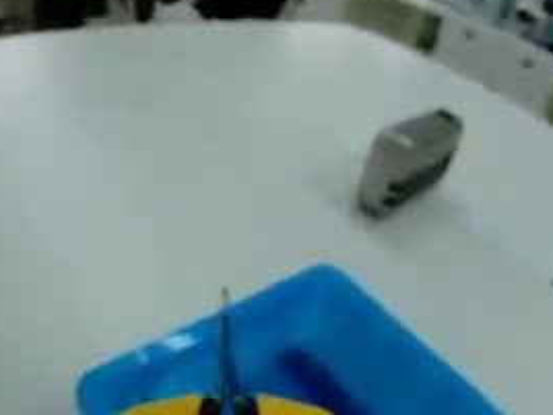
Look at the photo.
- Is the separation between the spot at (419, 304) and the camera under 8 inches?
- No
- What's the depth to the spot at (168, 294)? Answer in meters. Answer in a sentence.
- The distance from the camera to the spot at (168, 294) is 0.231 meters.
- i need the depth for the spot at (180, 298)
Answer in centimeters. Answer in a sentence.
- From the viewpoint of this photo, the spot at (180, 298) is 23.1 centimeters away.
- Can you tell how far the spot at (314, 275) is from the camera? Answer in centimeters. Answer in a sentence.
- Seen from the camera, the spot at (314, 275) lies at a depth of 19.1 centimeters.
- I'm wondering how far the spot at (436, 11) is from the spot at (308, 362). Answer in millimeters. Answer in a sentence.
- The actual distance between the spot at (308, 362) and the spot at (436, 11) is close to 2652 millimeters.
